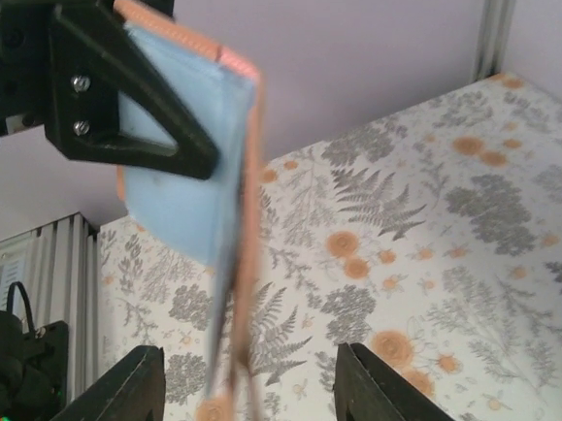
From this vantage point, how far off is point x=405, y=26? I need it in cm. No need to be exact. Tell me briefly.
64 centimetres, roughly.
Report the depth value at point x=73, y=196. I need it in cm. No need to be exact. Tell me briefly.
I'd estimate 65 centimetres.
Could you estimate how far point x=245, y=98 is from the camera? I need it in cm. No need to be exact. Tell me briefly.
The depth is 13 centimetres.
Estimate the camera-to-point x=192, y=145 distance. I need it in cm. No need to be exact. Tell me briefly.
Depth: 15 centimetres.
